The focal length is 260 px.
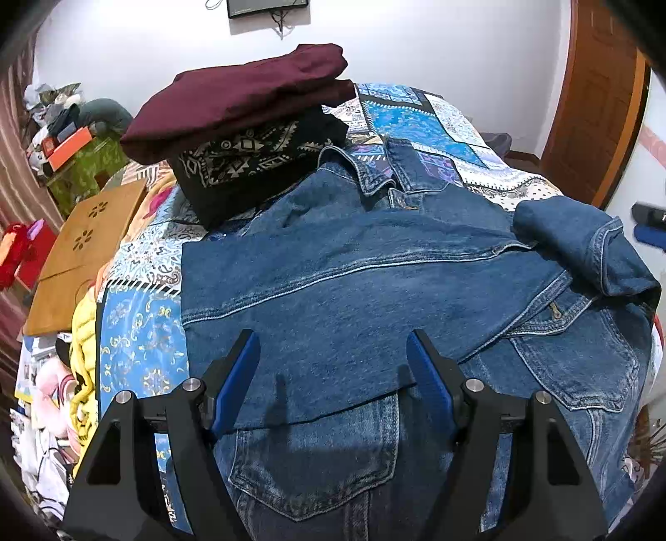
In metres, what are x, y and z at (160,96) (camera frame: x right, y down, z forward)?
(-0.216, -0.215, 0.208)

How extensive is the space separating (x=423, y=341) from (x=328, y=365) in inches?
3.18

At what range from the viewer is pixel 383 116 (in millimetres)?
540

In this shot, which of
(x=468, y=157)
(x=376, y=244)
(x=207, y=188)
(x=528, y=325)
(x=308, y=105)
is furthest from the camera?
(x=468, y=157)

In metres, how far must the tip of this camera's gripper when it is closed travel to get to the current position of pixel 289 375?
0.06

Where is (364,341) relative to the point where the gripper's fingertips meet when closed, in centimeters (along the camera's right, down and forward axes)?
(2.0, 1.4, 3.6)

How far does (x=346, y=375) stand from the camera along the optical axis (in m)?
0.16

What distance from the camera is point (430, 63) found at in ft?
3.42

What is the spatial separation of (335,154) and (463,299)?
0.20 m

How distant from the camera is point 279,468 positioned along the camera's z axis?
121 millimetres

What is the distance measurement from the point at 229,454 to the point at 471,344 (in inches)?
7.38

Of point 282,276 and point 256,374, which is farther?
point 282,276

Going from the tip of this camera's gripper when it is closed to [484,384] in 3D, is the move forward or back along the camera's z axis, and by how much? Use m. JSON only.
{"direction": "back", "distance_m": 0.061}

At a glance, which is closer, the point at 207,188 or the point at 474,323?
the point at 474,323

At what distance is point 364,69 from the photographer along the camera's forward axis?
1.08 m

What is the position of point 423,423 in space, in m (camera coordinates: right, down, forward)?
(0.052, 0.090, 0.124)

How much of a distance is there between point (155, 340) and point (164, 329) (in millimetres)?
15

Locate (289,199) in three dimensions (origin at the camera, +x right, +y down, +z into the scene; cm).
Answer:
(-4.7, -7.2, 25.5)

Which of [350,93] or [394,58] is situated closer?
[350,93]

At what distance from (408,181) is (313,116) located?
14.2 centimetres

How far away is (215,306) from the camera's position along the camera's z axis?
21.7 centimetres

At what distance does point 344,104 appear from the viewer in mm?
538

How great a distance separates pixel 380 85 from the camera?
1.961 ft

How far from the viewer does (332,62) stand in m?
0.23

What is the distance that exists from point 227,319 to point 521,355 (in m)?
0.24

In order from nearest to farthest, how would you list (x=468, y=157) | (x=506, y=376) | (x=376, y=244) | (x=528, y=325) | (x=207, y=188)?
(x=506, y=376)
(x=528, y=325)
(x=376, y=244)
(x=207, y=188)
(x=468, y=157)

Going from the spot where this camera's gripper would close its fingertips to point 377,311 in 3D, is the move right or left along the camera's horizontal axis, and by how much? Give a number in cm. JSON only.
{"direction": "right", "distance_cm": 3.1}
